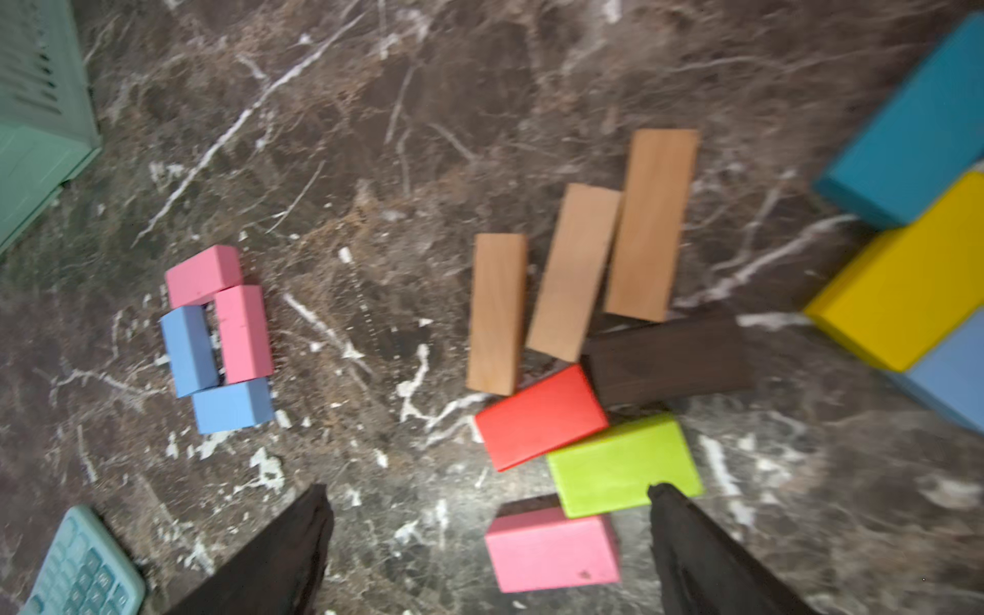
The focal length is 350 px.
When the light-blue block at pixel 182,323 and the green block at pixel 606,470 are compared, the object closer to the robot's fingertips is the green block.
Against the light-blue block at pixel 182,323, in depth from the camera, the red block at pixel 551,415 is closer.
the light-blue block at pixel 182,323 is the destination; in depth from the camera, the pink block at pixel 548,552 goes farther
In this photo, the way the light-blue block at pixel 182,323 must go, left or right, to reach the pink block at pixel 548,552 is right.
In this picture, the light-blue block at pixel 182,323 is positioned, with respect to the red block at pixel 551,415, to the left.
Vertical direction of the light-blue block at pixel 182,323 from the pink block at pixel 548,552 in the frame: up
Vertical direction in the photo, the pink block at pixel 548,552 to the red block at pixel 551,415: up.
